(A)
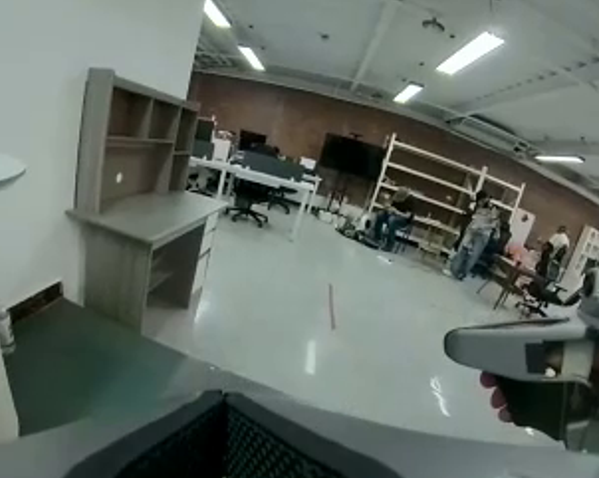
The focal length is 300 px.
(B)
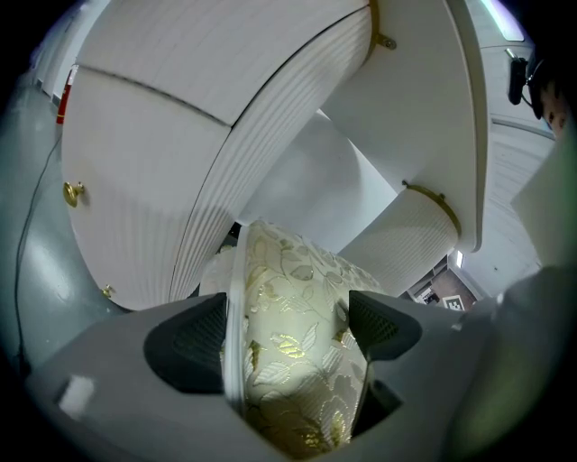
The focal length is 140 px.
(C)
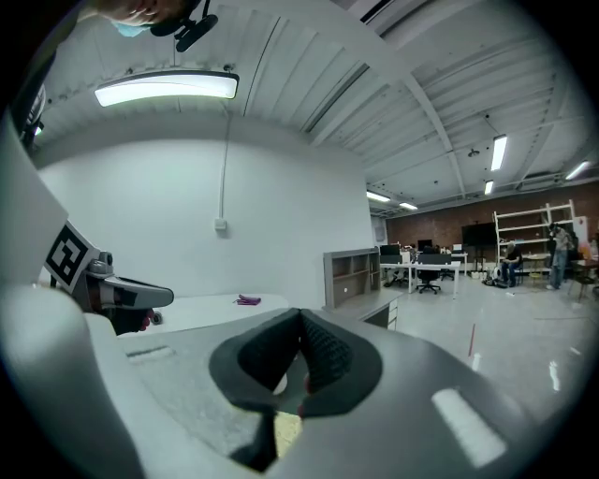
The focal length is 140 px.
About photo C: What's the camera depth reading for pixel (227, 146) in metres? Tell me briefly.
The depth is 1.13 m.

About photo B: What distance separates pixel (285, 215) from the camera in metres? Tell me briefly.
Somewhere near 0.70 m.

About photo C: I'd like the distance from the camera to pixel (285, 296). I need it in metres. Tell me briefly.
Roughly 1.30 m from the viewpoint.

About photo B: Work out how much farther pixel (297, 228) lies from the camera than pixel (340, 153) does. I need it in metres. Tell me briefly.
by 0.19 m

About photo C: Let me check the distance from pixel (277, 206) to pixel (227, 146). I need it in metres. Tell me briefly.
Estimated: 0.78 m.

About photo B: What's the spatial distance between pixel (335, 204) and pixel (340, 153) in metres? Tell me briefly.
About 0.25 m, straight-line.

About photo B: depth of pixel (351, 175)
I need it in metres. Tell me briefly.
Estimated at 0.61 m.

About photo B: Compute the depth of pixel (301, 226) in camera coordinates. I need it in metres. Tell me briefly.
Depth: 0.74 m.

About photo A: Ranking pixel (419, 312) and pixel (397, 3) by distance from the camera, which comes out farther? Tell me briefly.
Pixel (419, 312), I'd say.

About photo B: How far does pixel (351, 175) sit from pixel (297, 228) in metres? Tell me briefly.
I'd say 0.39 m.

